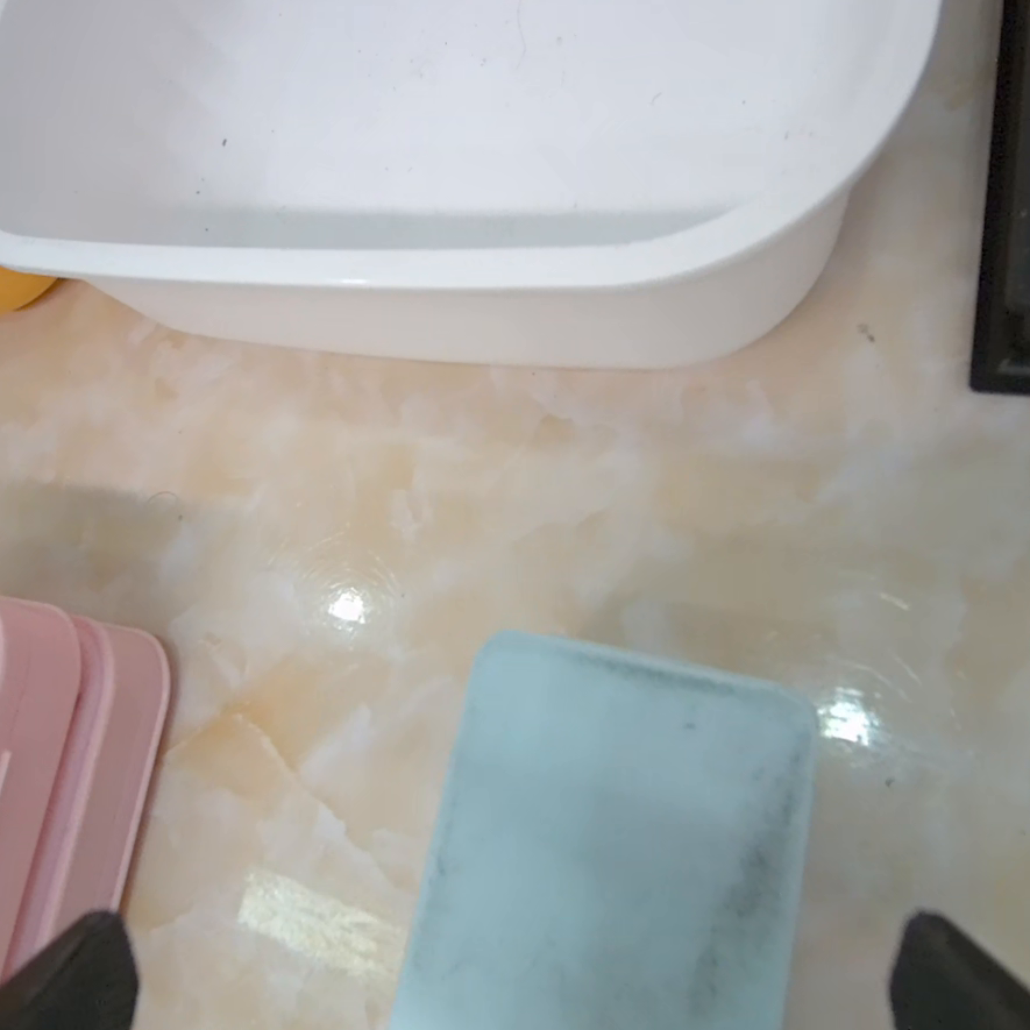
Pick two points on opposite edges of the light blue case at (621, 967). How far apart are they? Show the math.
Physical size: about 6.4 cm
Edge pixels: (412, 938), (786, 990)
Size in pixels = sqrt((786 - 412)^2 + (990 - 938)^2) = 378 px
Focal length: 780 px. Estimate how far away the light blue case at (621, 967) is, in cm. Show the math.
Depth = focal length * physical size / size in pixels = 780 * 6.4 / 378 = 13.2 cm
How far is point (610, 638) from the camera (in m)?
0.20
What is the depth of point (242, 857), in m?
0.21
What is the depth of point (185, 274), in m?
0.17
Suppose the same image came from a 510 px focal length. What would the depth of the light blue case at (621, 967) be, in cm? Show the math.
Depth = focal length * physical size / size in pixels = 510 * 6.4 / 378 = 8.6 cm
